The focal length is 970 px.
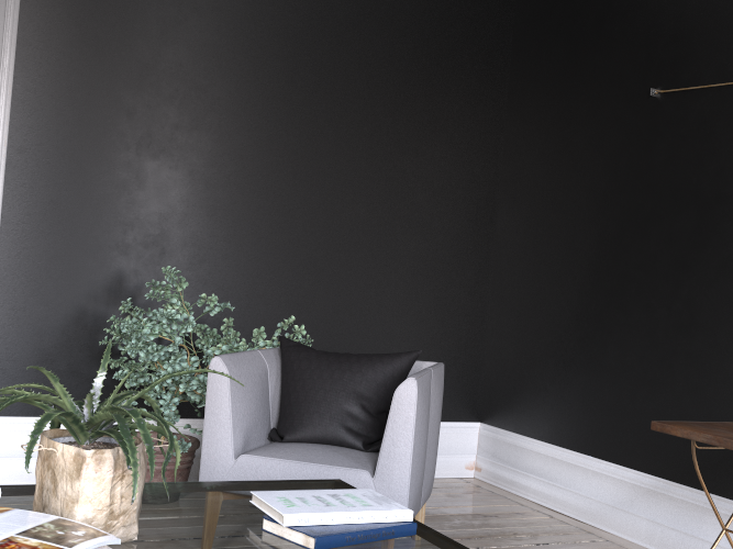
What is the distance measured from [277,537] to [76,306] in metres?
3.08

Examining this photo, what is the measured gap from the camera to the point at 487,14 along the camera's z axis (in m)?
5.82

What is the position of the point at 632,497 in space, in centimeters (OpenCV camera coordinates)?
(127, 106, 461)

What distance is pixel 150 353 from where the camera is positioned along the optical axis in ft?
13.5

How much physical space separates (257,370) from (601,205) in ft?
7.07

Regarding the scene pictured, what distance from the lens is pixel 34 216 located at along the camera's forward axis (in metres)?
4.75

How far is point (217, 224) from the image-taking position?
5141 millimetres

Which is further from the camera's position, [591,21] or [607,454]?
[591,21]

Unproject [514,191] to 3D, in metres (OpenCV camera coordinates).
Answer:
(0.88, -0.49, 5.75)

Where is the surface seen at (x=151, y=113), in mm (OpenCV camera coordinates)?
(-1093, -817, 4972)

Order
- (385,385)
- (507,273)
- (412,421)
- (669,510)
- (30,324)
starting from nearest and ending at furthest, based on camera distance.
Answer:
(412,421), (385,385), (669,510), (30,324), (507,273)

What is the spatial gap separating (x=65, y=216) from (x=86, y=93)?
2.02 feet

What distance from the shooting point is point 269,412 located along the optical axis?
12.9 feet

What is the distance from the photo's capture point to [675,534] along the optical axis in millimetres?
4327

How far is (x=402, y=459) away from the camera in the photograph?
341 centimetres

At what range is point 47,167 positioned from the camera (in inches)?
188

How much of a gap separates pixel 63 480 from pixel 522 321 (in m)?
3.98

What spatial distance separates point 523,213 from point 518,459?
1.41 m

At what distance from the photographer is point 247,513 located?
2.24m

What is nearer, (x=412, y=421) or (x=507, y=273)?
(x=412, y=421)

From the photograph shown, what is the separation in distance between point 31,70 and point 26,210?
2.20 feet

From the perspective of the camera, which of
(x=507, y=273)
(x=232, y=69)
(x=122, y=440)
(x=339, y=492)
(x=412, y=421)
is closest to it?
(x=122, y=440)
